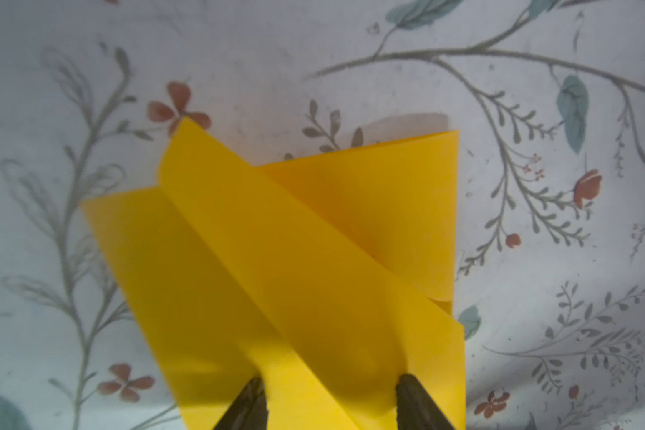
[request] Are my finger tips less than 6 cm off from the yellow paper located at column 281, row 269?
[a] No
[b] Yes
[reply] [b]
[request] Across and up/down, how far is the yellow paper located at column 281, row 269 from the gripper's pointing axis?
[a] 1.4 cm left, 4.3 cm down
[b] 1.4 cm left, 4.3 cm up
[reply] [b]
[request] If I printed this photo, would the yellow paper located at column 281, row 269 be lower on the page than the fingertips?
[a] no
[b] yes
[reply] [a]
